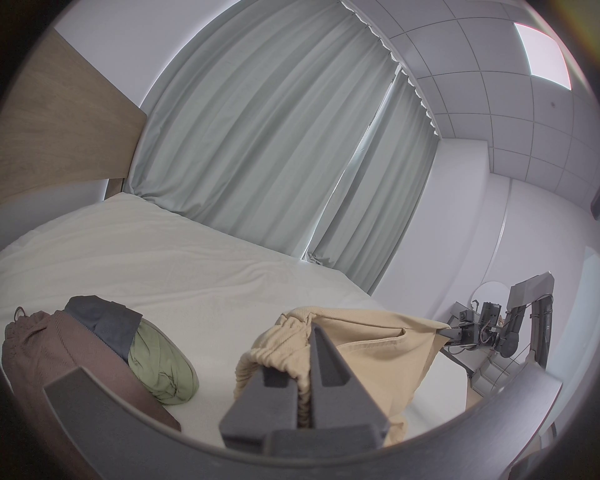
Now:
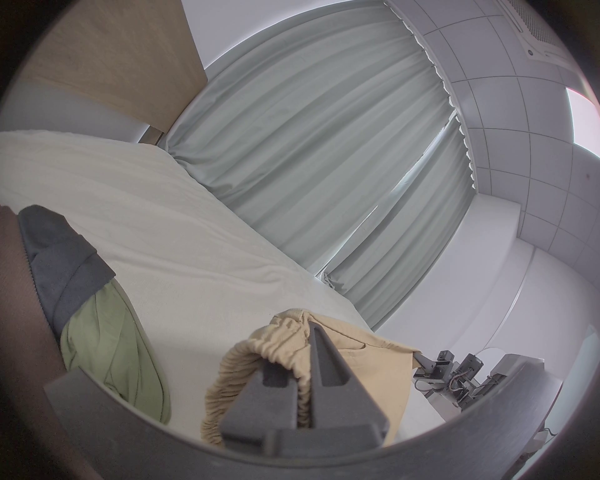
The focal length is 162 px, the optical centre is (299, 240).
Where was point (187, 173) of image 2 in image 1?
[158, 207]
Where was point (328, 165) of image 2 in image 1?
[281, 157]
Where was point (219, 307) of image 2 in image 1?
[215, 312]
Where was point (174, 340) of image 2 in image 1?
[191, 341]
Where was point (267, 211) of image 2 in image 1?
[239, 215]
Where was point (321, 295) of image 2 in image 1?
[306, 275]
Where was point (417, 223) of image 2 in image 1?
[385, 183]
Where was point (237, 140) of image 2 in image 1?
[191, 161]
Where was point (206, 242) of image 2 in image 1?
[193, 266]
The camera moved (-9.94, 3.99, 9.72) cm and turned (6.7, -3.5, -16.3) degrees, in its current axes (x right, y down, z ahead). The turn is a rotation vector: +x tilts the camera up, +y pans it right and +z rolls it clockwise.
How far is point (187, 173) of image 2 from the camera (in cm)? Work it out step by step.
Match in image 1: (158, 207)
Lens distortion: too large to triangulate
Estimated depth: about 75.4 cm
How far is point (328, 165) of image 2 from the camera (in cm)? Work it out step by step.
Match in image 1: (281, 157)
Lens distortion: too large to triangulate
Estimated depth: about 101.2 cm
